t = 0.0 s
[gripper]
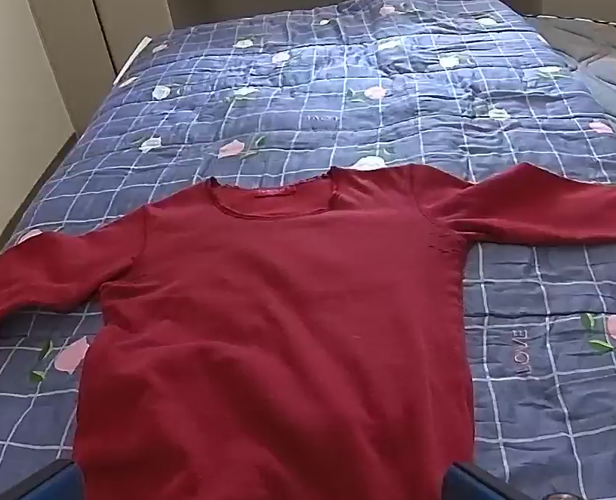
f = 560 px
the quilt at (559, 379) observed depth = 485 millimeters
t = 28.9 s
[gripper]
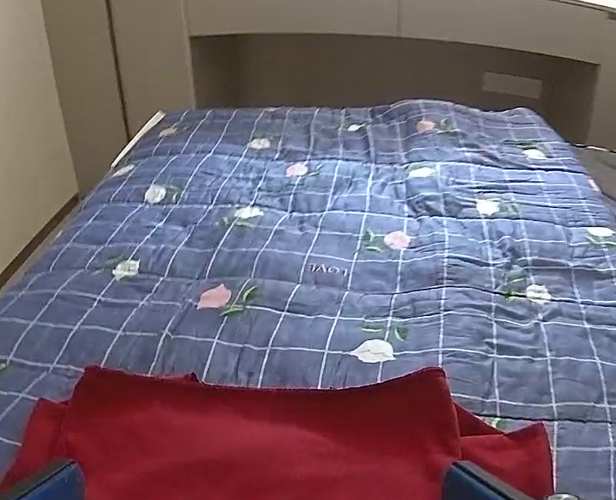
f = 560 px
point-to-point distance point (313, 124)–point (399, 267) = 606 millimeters
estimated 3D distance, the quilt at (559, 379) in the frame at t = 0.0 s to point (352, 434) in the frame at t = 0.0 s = 212 millimeters
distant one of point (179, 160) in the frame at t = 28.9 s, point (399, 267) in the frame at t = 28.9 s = point (179, 160) in the frame at t = 28.9 s
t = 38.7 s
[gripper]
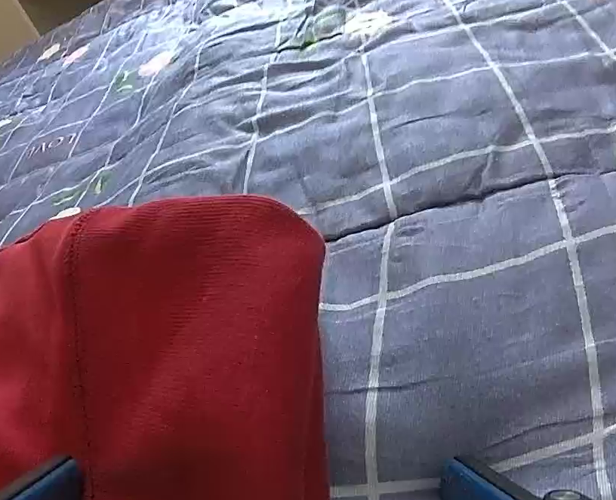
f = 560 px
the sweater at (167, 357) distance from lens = 133 millimeters
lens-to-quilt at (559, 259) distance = 177 millimeters
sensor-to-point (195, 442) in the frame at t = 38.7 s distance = 121 millimeters
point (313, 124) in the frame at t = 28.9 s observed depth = 1311 millimeters
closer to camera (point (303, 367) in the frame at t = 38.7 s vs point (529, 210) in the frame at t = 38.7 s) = point (303, 367) in the frame at t = 38.7 s
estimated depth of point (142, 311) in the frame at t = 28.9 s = 725 millimeters
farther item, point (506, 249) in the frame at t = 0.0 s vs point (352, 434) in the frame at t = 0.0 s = point (506, 249) in the frame at t = 0.0 s
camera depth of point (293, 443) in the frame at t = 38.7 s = 120 millimeters
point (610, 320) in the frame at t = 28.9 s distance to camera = 684 millimeters
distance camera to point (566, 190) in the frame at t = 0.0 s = 697 millimeters
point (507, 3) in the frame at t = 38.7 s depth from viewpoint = 340 millimeters
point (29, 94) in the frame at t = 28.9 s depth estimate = 1784 millimeters
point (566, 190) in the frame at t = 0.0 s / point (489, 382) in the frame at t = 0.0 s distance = 339 millimeters
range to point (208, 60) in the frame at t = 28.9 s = 1982 millimeters
